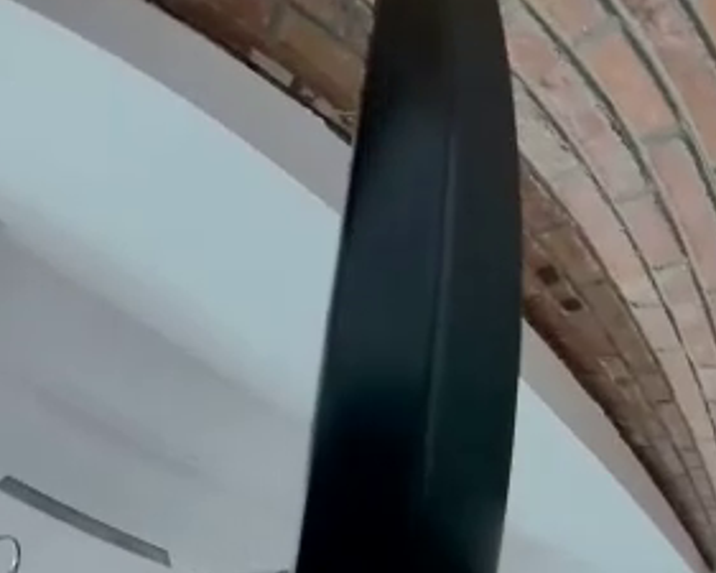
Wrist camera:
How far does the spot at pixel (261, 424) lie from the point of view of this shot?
About 77.3 inches

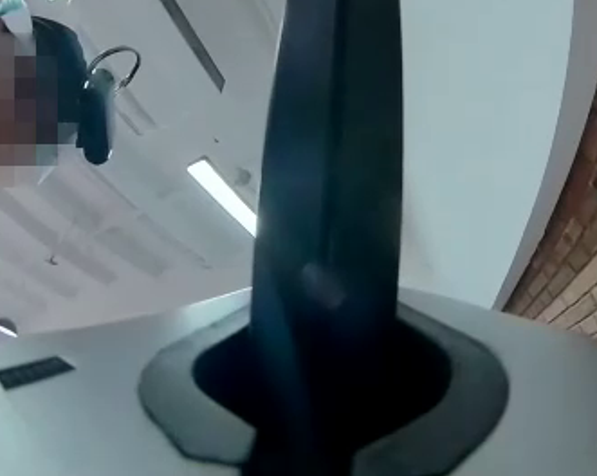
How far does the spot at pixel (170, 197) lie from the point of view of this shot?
About 109.3 inches

